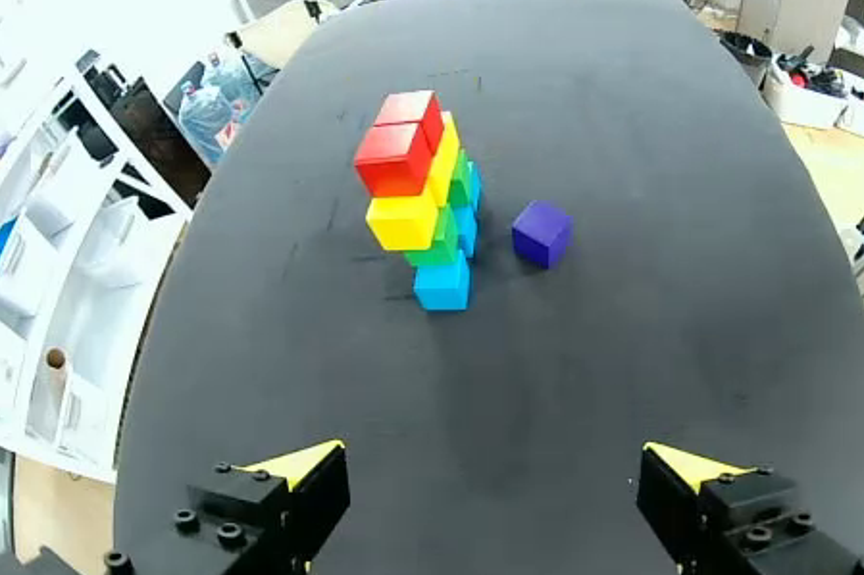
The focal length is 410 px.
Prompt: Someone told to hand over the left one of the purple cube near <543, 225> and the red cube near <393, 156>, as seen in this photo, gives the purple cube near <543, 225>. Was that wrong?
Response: yes

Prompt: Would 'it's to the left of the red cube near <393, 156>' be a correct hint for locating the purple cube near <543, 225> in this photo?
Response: no

